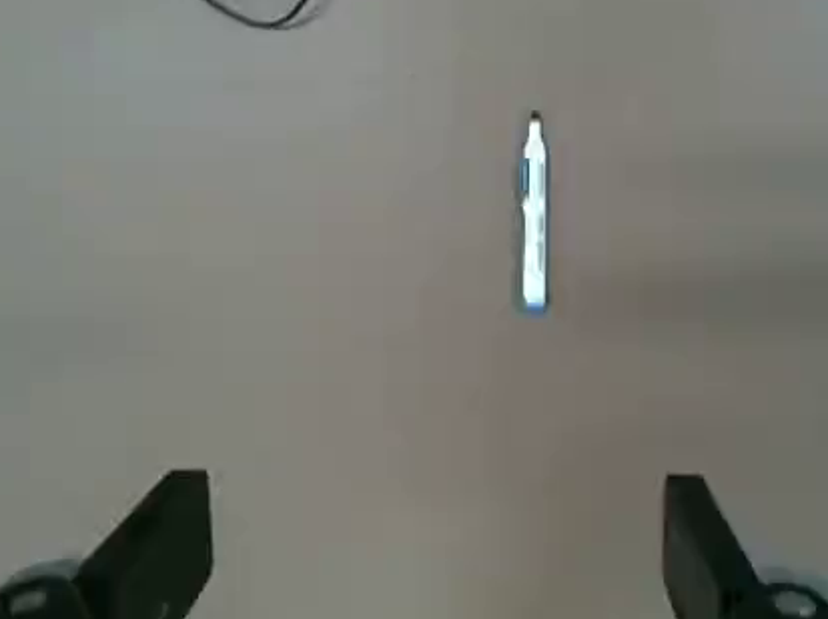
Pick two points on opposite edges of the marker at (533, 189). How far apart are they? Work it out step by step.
Physical span ≈ 13.7 cm
Opposite edges: (533, 113), (533, 311)
Span in pixels = 311 − 113 = 198 px
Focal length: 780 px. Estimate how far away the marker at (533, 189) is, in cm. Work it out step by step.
Depth = focal length × physical span / span in pixels = 780 × 13.7 / 198 = 54.0 cm
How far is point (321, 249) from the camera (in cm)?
54.9
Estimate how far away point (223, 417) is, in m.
0.572
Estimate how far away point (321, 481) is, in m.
0.575
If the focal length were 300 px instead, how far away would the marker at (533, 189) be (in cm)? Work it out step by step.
Depth = focal length × physical span / span in pixels = 300 × 13.7 / 198 = 20.8 cm
